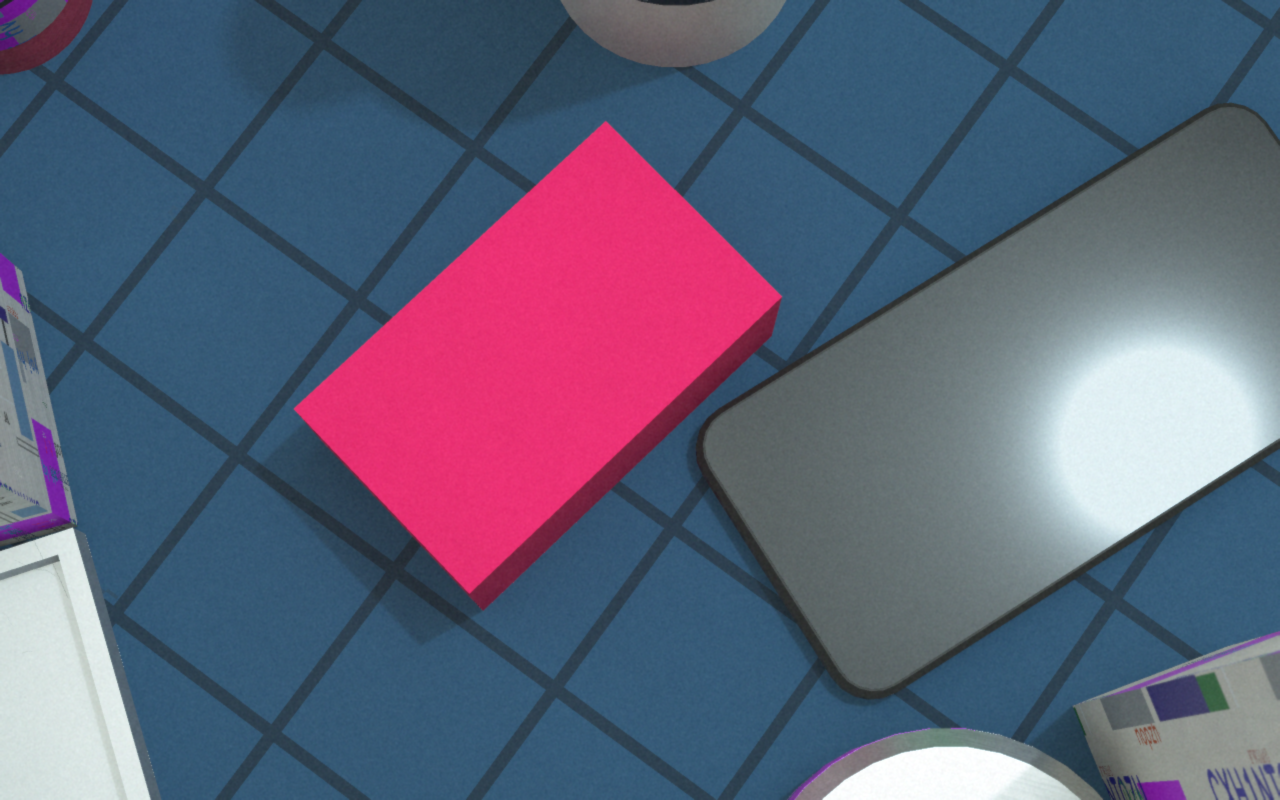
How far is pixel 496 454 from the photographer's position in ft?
1.501

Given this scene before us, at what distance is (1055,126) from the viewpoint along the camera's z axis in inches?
20.13

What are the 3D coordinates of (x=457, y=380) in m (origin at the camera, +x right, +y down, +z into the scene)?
(-0.039, -0.004, 0.461)

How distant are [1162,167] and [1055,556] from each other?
0.094 metres

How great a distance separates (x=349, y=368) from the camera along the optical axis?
1.513 feet

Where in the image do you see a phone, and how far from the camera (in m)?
(1018, 409), 0.490 m

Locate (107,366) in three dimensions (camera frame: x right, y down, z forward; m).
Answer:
(-0.123, -0.008, 0.501)

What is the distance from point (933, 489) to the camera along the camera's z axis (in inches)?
19.17

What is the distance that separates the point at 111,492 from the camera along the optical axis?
19.51 inches

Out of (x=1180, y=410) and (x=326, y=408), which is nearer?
(x=326, y=408)

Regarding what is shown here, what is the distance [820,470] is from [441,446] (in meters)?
0.088

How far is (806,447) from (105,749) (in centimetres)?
17.0

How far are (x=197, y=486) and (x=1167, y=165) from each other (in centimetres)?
23.4

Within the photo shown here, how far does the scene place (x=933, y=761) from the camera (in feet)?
1.473

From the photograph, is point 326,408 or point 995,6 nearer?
point 326,408

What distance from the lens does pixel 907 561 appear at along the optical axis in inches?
19.05

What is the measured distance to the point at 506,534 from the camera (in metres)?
0.454
